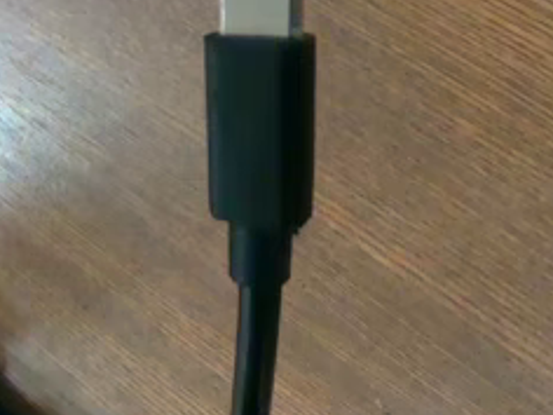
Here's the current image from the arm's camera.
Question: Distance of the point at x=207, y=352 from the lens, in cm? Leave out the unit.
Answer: 31.2

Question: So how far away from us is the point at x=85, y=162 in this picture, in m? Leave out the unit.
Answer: 0.329

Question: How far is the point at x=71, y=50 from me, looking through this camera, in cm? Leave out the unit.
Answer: 33.0

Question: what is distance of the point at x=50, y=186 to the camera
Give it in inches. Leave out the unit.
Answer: 13.2

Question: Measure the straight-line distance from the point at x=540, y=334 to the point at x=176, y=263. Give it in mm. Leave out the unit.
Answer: 143

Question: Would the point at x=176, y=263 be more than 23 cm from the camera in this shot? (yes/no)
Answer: yes

